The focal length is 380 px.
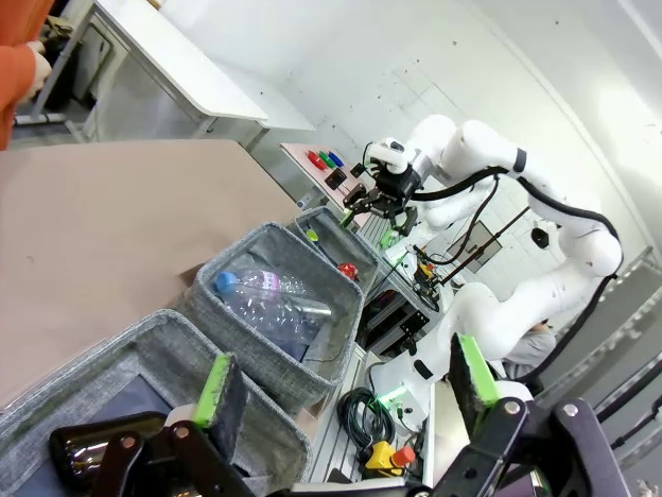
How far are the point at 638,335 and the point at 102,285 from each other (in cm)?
352.9

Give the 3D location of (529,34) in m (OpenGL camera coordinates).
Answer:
(1.620, 1.744, -2.496)

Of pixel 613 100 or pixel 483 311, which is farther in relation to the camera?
pixel 613 100

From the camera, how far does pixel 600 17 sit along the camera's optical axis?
203.1 cm

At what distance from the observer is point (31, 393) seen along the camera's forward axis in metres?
0.196

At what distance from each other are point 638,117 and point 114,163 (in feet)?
11.254

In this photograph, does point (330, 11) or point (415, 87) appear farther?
point (415, 87)

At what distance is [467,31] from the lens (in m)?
2.722

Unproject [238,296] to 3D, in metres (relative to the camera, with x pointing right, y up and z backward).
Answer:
(-0.144, -0.075, -0.582)

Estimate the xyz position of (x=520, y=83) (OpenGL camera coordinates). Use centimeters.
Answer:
(159.3, 139.1, -276.1)

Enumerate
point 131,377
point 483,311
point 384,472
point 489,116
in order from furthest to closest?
point 489,116 > point 483,311 > point 384,472 > point 131,377

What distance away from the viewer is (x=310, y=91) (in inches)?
125.08

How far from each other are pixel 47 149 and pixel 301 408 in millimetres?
532

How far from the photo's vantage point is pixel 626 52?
205.0 cm

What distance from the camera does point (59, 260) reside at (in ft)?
1.228

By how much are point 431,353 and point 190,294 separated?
0.654 meters

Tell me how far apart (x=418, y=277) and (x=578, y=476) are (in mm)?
2252

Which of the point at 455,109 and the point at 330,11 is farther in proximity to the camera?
the point at 455,109

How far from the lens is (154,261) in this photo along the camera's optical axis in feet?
1.672

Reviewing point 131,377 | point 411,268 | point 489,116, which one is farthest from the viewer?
point 489,116

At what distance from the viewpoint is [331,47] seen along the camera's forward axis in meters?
2.983

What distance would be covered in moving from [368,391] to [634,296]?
327.0 cm

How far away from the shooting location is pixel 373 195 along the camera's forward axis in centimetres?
75.0
